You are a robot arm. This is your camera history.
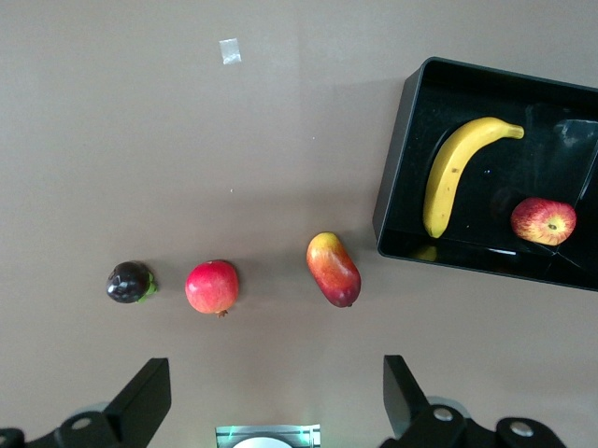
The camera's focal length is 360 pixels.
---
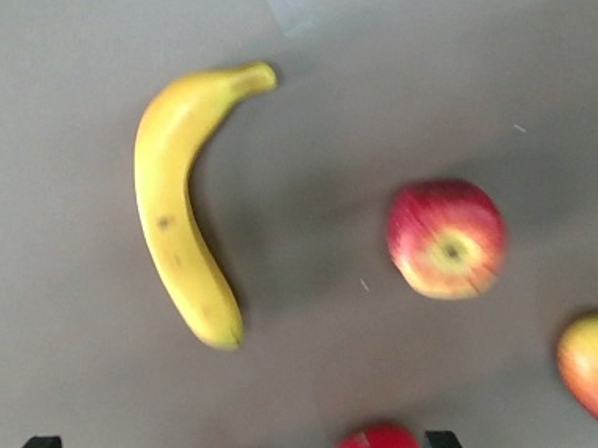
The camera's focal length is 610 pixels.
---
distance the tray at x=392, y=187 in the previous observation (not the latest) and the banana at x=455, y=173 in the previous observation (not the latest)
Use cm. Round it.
12 centimetres.
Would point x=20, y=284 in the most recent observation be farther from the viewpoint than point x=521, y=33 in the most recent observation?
Yes.
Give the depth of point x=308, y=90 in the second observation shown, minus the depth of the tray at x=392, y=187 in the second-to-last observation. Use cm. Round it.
-6 centimetres.
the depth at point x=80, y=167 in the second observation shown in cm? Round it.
39 centimetres.
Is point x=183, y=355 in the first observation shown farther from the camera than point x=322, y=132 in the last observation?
Yes.
